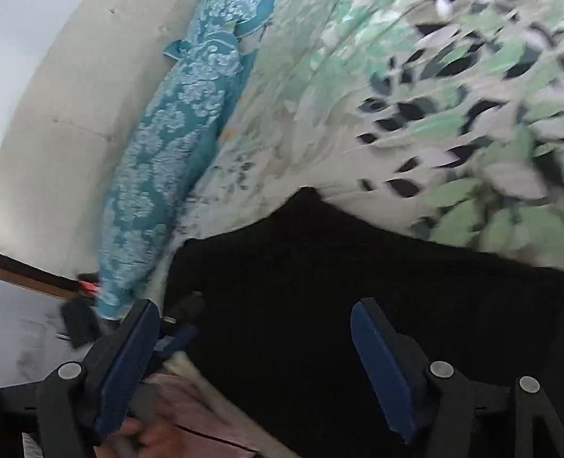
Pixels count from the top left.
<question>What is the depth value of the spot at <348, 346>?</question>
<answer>roughly 25.2 cm</answer>
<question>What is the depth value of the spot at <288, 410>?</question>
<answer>roughly 27.5 cm</answer>
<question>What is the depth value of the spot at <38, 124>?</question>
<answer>roughly 72.7 cm</answer>
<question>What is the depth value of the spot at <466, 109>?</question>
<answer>roughly 24.4 cm</answer>
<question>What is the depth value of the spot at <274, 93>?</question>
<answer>roughly 53.8 cm</answer>
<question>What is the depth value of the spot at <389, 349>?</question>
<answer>roughly 8.5 cm</answer>
